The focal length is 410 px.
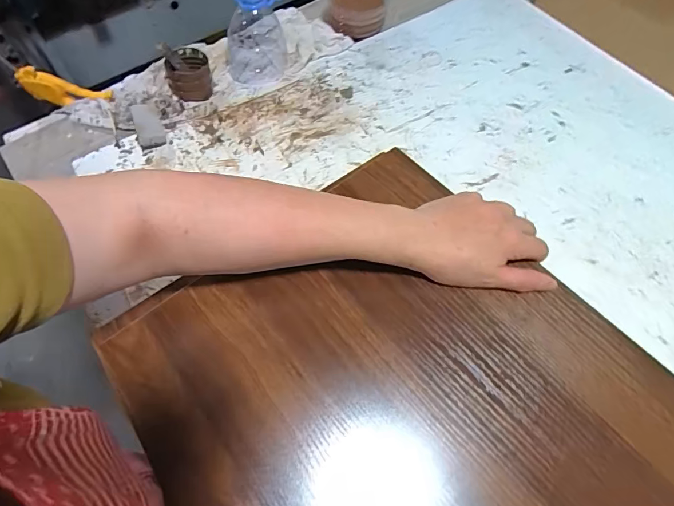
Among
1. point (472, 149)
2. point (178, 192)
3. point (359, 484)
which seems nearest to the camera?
point (178, 192)

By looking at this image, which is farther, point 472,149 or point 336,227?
point 472,149

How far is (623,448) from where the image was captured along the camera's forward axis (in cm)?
30.9

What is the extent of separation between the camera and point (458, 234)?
33.2 cm

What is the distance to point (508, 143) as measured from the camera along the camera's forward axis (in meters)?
0.604

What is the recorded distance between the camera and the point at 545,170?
583 mm

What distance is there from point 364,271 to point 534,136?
1.342 ft

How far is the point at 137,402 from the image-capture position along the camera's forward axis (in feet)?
0.976

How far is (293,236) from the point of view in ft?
0.960

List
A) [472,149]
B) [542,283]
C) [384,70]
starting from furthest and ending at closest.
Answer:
[384,70] → [472,149] → [542,283]

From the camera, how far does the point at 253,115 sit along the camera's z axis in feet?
1.990

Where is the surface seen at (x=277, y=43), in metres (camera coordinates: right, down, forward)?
(-0.099, -0.344, 0.647)

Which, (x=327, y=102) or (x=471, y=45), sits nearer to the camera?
(x=327, y=102)

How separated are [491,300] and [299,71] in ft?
1.603

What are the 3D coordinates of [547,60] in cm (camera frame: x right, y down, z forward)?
(34.0, -31.5, 68.0)

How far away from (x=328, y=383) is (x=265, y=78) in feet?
1.685

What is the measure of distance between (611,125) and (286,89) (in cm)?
49.1

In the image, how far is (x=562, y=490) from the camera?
0.294 metres

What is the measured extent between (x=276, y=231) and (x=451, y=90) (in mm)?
481

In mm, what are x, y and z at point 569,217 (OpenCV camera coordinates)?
(295, -47, 550)

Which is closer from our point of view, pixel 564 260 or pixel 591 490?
pixel 591 490

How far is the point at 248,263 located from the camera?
29.4 centimetres

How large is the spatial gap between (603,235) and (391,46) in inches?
16.93
